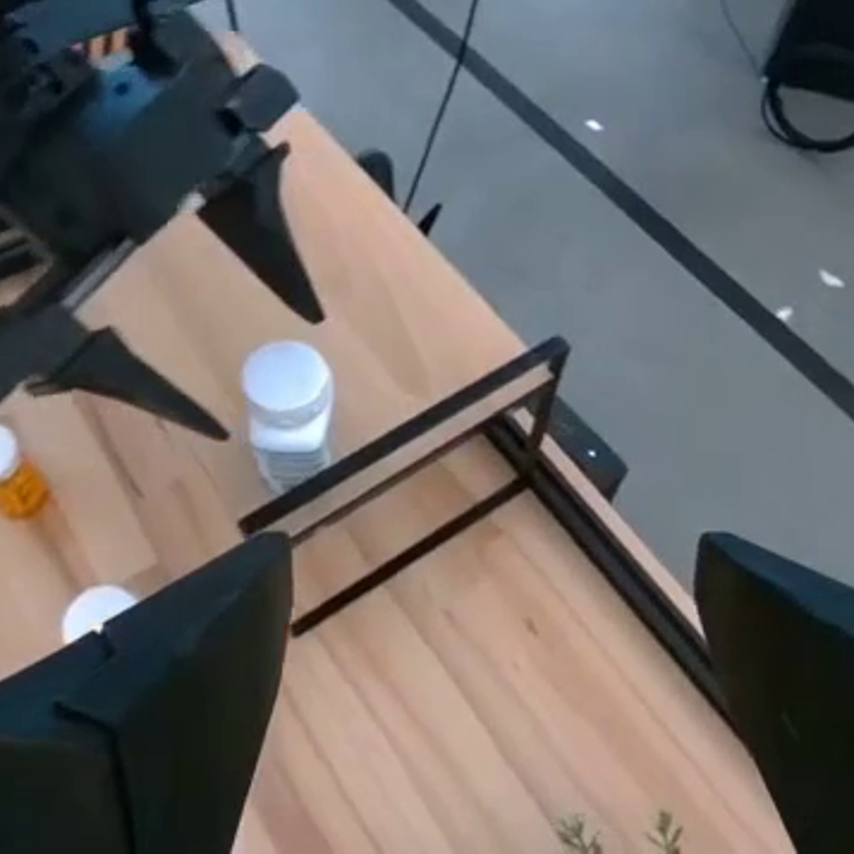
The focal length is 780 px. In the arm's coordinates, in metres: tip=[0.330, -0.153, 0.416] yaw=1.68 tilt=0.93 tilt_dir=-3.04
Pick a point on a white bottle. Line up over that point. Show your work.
White bottle: pixel (288, 383)
Spot straight below the gripper: (440, 841)
Gap right in the image ≈ -0.073 m
Gap up in the image ≈ 0.164 m
Image right, in the arm's axes = (cos(yaw), sin(yaw)) = (cos(1.68), sin(1.68)) = (-0.109, 0.994)
Image up, in the arm's axes = (-sin(yaw), cos(yaw)) = (-0.994, -0.109)
Move = gap right × image right + gap up × image up = -0.073 × (-0.109, 0.994) + 0.164 × (-0.994, -0.109) = (-0.155, -0.090) m
Goal = tip + move = (0.330, -0.153) + (-0.155, -0.090) = (0.175, -0.243) m
Length of the move = √((-0.155)² + (-0.090)²) = 0.179 m
Lined up before moving (within 0.02 m)? 0.179 ≥ 0.02, so no
